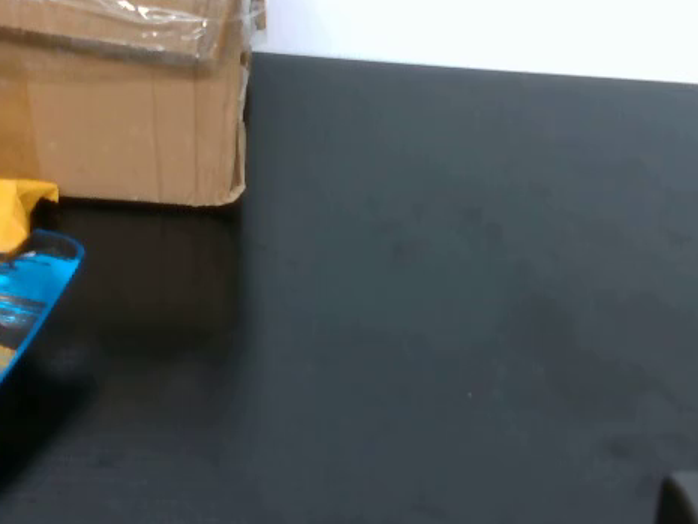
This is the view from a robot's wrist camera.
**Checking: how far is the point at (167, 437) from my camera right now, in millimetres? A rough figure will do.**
370 mm.

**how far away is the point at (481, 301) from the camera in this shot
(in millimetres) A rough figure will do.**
456 mm.

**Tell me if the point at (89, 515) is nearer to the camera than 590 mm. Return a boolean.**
True

